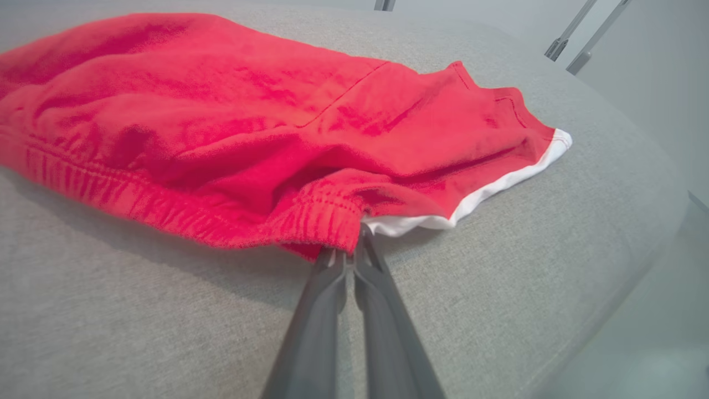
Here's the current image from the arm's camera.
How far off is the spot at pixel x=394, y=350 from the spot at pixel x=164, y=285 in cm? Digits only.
11.1
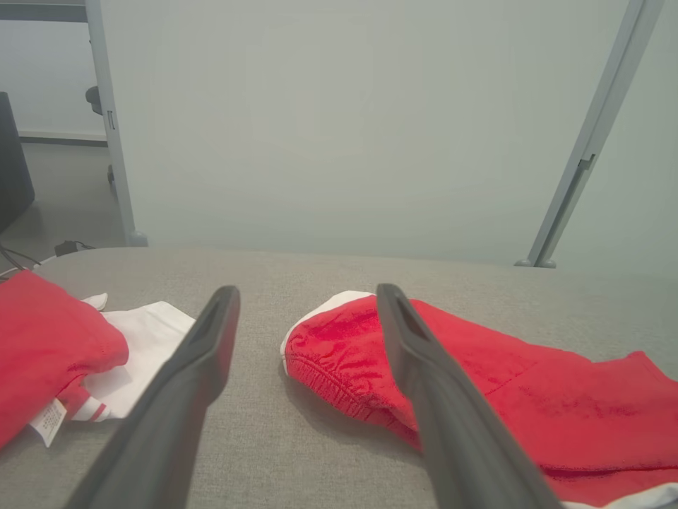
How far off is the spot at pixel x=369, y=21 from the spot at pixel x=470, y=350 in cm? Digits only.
61.6
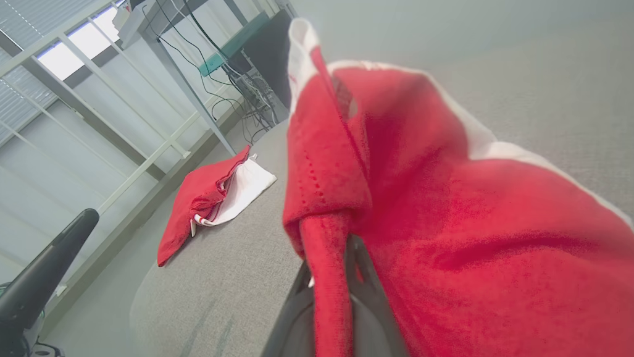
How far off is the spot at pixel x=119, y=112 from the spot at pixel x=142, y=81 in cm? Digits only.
29.2
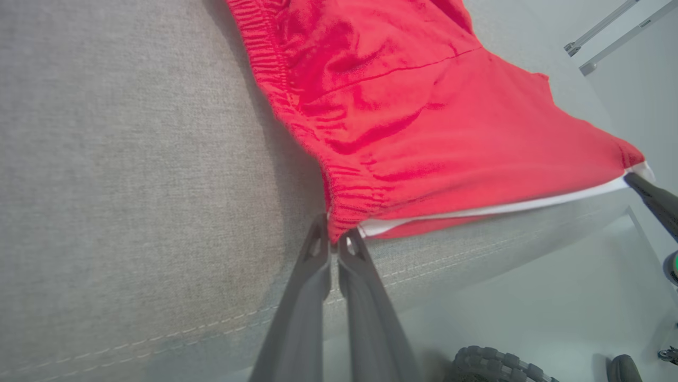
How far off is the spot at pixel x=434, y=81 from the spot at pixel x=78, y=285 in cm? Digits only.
22.4
